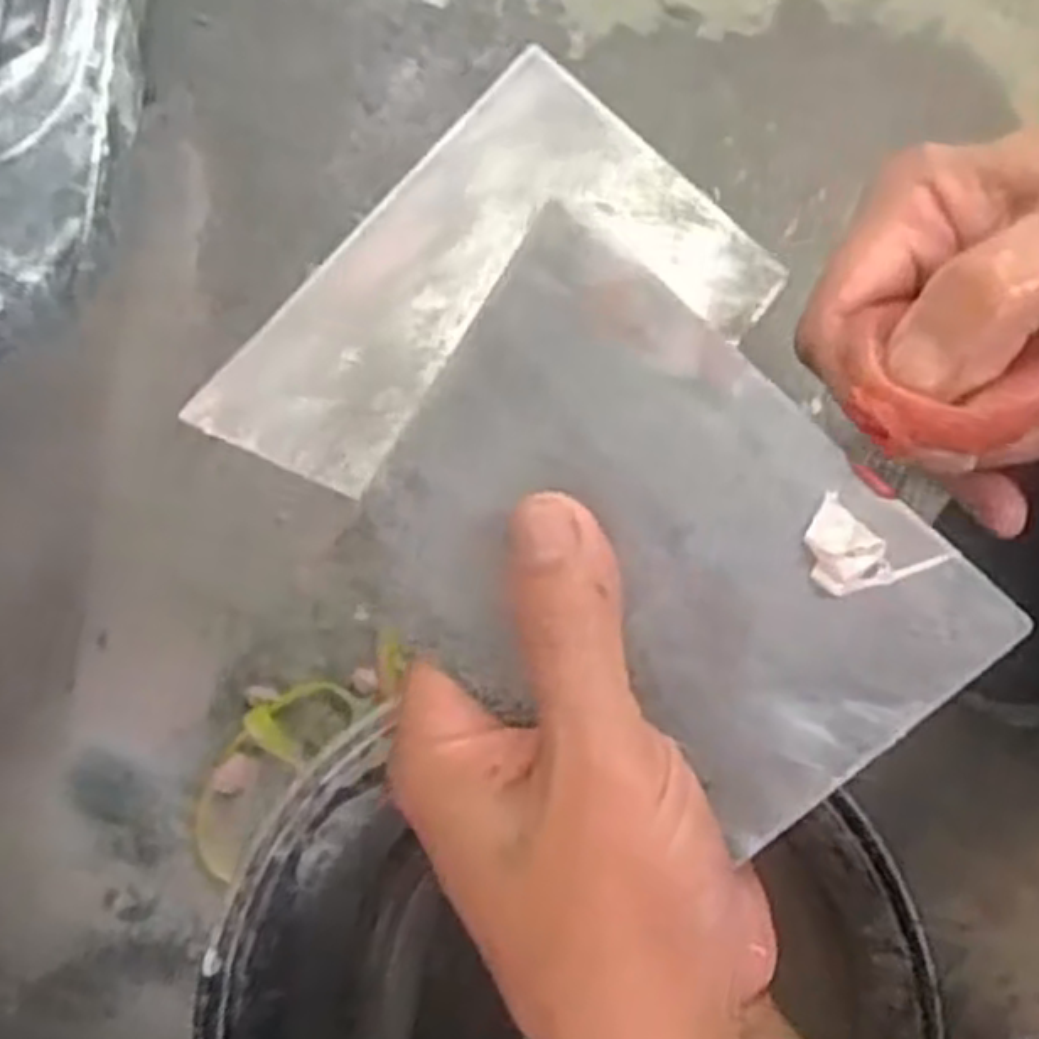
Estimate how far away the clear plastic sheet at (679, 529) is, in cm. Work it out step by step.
Opposite edges: (438, 373), (869, 766)
True size ≈ 13.0 cm
Size in pixels = √((869 - 438)² + (766 - 373)²) = 583 px
Focal length ≈ 1160 px
Depth = focal length × true size / size in pixels = 1160 × 13.0 / 583 = 25.9 cm
